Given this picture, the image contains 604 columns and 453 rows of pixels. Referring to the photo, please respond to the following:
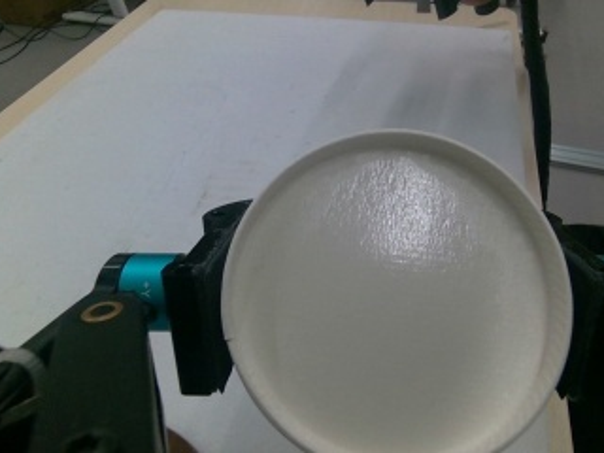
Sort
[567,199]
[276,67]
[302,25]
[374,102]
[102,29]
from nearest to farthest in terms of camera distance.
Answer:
[374,102]
[276,67]
[302,25]
[567,199]
[102,29]

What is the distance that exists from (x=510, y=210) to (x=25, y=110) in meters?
0.533

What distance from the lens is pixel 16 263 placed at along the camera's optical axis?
0.327 metres

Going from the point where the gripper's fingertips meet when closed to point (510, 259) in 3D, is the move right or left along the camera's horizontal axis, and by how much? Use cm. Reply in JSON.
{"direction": "right", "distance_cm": 2.0}

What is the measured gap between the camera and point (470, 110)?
397 mm

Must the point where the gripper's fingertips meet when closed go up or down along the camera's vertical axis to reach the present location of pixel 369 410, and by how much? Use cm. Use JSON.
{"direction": "down", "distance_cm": 2.5}

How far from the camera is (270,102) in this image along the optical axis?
437mm

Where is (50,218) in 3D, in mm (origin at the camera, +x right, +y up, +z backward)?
(-205, 7, -356)

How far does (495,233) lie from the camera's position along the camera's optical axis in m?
0.077

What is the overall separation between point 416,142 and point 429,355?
1.63 inches

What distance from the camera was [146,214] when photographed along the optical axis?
34.6cm

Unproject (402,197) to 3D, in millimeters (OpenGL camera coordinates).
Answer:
(20, 6, -81)

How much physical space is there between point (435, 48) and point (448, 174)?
0.472m

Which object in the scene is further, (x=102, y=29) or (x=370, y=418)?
(x=102, y=29)

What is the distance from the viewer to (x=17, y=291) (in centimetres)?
30.9

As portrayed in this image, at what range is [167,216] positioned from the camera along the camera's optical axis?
0.342 metres

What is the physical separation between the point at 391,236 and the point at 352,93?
385 mm

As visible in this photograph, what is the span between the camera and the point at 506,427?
0.066 m

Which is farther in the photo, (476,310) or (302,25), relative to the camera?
(302,25)

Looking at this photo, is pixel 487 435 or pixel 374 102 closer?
pixel 487 435

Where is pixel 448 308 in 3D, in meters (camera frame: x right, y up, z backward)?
(0.027, -0.015, -0.074)

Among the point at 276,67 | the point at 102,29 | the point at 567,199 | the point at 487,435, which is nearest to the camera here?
the point at 487,435

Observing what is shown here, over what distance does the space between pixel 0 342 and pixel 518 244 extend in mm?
321

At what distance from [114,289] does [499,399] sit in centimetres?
7.5

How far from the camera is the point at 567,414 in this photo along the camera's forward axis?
0.214 metres

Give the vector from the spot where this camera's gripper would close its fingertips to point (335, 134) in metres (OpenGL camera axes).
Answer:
(0.012, 0.095, -0.278)

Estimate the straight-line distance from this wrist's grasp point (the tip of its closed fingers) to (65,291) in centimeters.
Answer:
27.0
